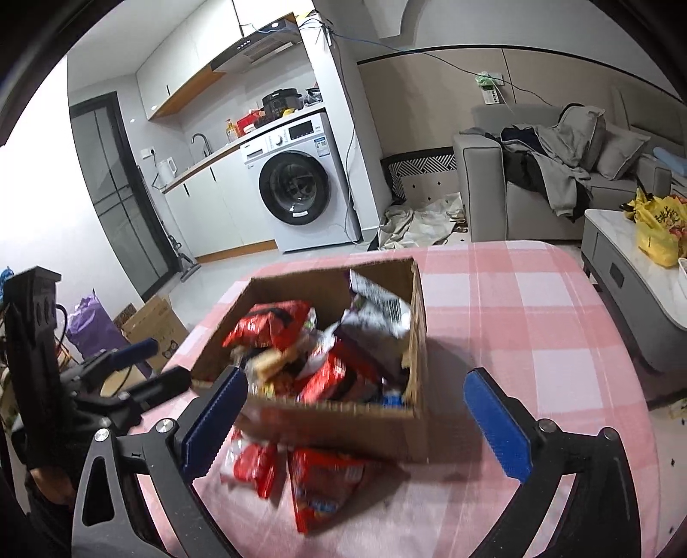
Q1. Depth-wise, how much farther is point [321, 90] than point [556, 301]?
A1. About 98.6 cm.

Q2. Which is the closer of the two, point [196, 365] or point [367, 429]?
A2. Point [367, 429].

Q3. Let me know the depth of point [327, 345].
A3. About 26.8 cm.

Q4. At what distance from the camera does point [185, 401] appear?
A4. About 34.7 cm.

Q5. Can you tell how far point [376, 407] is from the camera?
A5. About 15.4 cm.

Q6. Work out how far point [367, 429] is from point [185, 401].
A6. About 35.0 cm.

